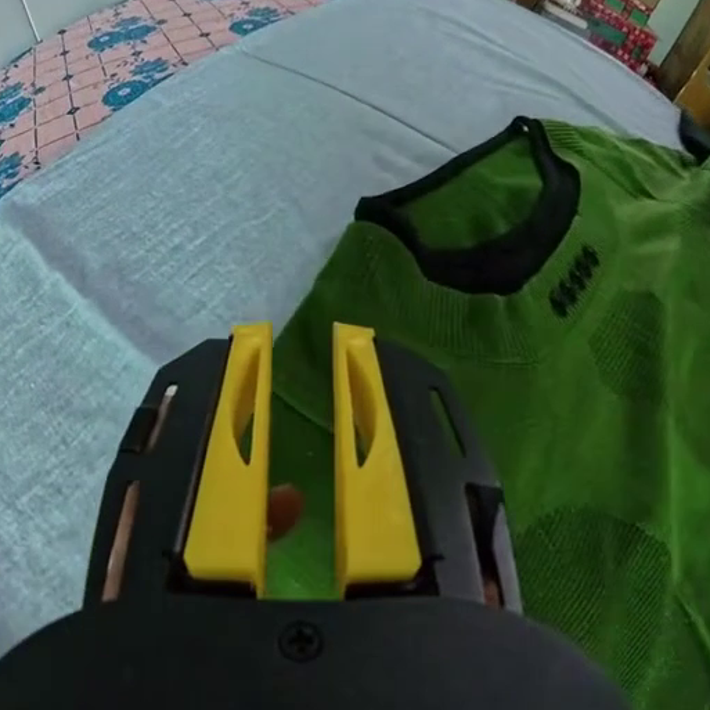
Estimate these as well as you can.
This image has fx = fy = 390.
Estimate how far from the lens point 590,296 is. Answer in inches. 9.7 inches
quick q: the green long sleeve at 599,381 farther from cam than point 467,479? yes
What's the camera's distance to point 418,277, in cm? 21.9 centimetres
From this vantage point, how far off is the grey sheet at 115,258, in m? 0.197 metres
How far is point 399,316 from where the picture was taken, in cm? 21.0 centimetres
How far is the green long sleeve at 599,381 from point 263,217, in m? 0.234 metres
